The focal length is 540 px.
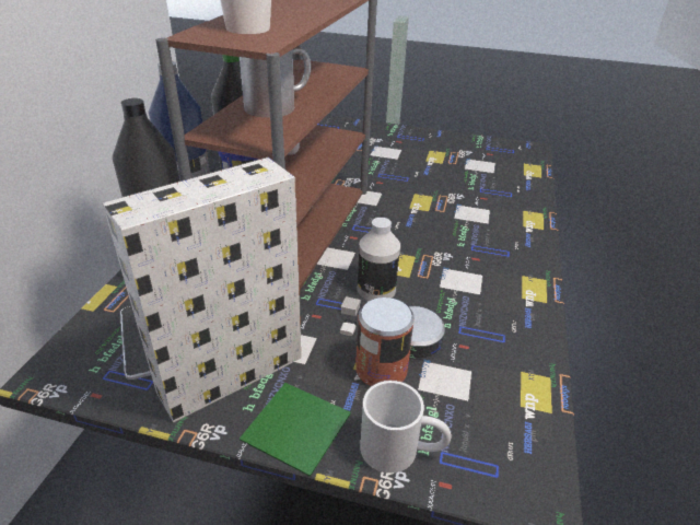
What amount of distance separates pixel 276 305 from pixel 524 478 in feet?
1.217

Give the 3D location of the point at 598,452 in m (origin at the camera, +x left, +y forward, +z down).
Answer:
(-0.678, 1.458, 0.517)

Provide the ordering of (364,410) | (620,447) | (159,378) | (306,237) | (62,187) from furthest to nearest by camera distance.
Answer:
1. (620,447)
2. (62,187)
3. (306,237)
4. (159,378)
5. (364,410)

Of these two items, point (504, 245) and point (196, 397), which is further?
point (504, 245)

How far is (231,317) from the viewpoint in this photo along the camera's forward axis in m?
0.660

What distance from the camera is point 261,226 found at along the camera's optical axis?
0.617 metres

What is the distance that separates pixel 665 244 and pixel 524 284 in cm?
170.3

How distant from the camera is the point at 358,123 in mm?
1506

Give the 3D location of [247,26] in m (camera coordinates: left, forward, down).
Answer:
(0.132, 0.693, -0.305)

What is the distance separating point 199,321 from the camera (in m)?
0.631

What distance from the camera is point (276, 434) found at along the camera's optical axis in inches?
26.67

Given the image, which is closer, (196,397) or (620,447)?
(196,397)

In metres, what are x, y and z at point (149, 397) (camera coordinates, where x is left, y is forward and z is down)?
(0.271, 0.723, 0.182)

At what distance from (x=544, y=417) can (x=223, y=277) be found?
45.8 cm

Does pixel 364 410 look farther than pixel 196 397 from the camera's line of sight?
No

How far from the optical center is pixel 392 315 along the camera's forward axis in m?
0.705

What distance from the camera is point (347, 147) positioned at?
3.439ft

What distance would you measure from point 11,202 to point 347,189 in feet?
2.284

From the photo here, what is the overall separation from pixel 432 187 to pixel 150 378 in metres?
0.740

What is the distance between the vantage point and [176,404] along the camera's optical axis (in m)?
0.678

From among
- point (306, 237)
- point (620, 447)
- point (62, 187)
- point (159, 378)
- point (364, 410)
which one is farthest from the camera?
point (620, 447)

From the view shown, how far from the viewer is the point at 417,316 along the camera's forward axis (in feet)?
2.676

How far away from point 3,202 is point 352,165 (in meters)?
0.746
